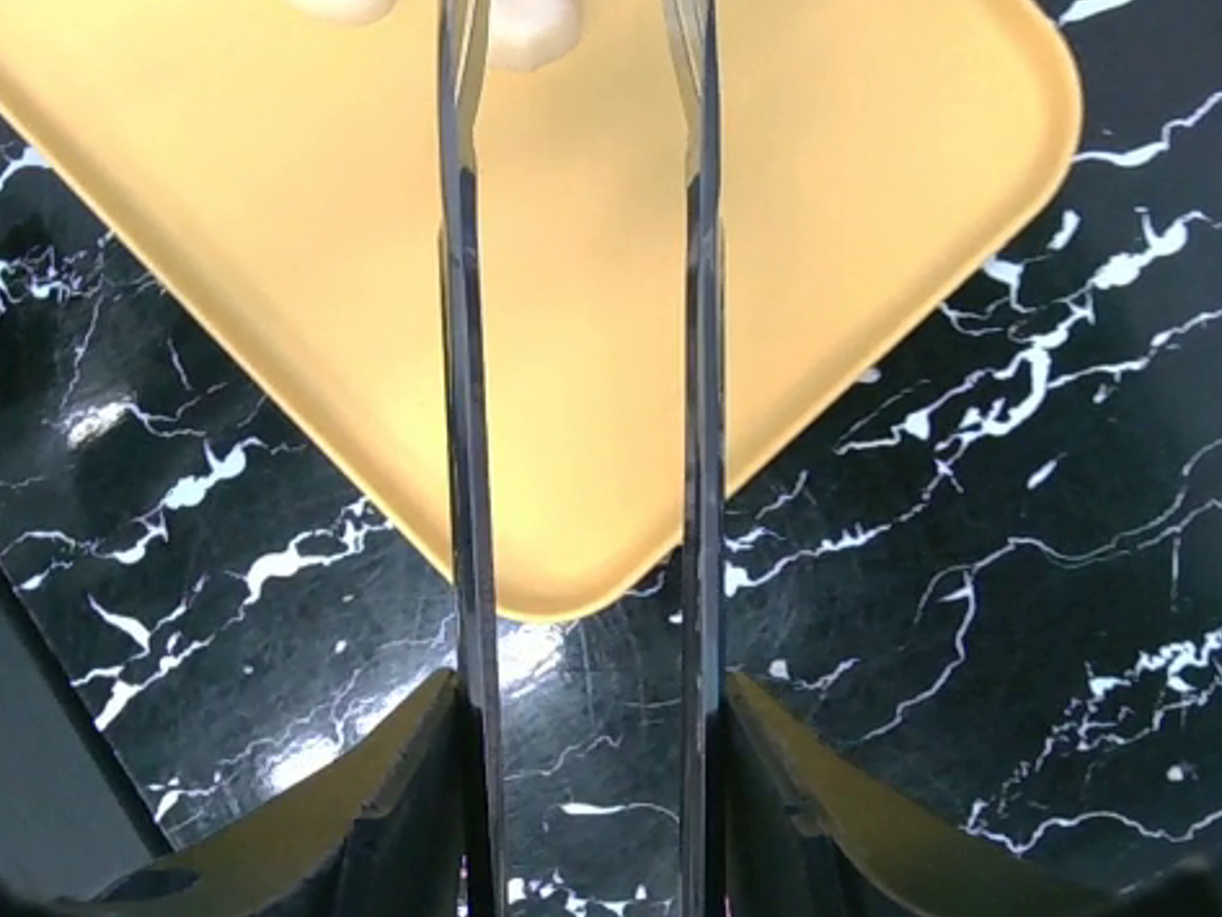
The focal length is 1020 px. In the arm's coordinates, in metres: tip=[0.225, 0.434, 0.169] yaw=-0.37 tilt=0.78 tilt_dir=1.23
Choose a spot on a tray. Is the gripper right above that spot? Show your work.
Tray: at (249, 140)
Going straight down, the gripper lands at: (610, 579)
Gap right in the picture ≈ -0.102 m
Gap up in the picture ≈ 0.125 m
Picture right, in the arm's axes = (cos(yaw), sin(yaw)) = (cos(-0.37), sin(-0.37)) = (0.932, -0.362)
Picture up, in the arm's axes = (-sin(yaw), cos(yaw)) = (0.362, 0.932)
Move = gap right · picture right + gap up · picture up = -0.102 · (0.932, -0.362) + 0.125 · (0.362, 0.932) = (-0.050, 0.153) m
Target = tip + move = (0.225, 0.434) + (-0.050, 0.153) = (0.175, 0.587) m
Length of the move = √((-0.050)² + 0.153²) = 0.161 m
Lined up (within 0.02 m)? 0.161 ≥ 0.02, so no
